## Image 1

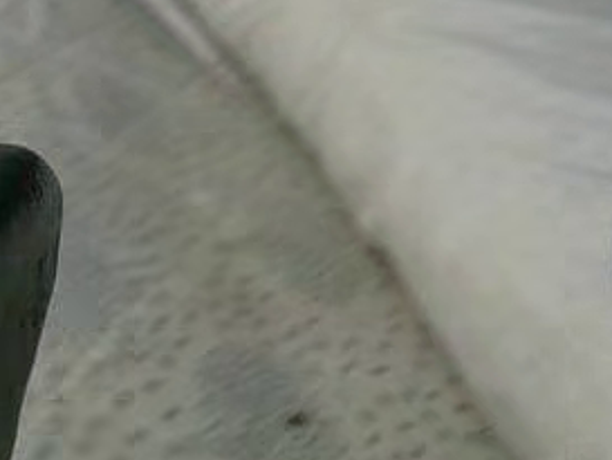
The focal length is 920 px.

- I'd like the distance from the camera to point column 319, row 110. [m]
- Roughly 0.552 meters.
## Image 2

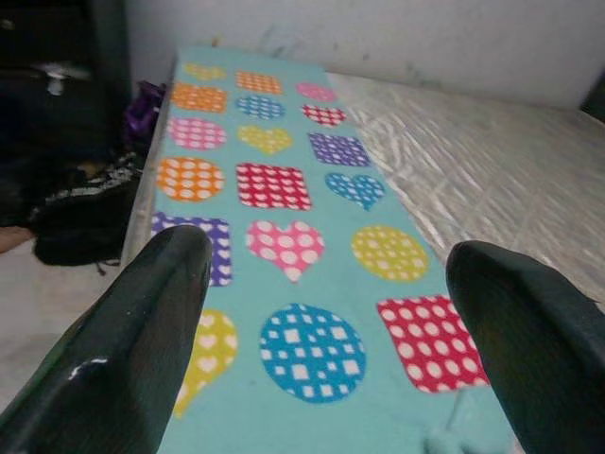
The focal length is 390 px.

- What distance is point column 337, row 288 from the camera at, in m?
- Point column 337, row 288 sits about 0.561 meters away.
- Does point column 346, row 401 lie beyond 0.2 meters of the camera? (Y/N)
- Y
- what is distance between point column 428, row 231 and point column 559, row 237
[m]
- They're about 0.312 meters apart.
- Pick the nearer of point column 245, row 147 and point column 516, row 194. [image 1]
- Looks like point column 516, row 194.
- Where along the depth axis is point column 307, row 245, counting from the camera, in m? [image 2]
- 0.618 meters.
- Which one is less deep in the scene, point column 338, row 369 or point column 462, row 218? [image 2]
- Pretty sure it's point column 338, row 369.
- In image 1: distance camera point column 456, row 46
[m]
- The camera is 0.501 meters from point column 456, row 46.
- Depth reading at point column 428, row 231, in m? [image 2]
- Somewhere near 0.716 meters.
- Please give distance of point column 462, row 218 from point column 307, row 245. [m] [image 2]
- Somewhere around 0.357 meters.
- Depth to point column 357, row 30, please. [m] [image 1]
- 0.547 meters, roughly.
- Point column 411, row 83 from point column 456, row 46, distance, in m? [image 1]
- They're about 0.034 meters apart.
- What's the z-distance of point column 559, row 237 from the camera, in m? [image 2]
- Looks like 0.794 meters.
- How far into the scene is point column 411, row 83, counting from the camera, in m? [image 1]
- Point column 411, row 83 sits about 0.499 meters away.
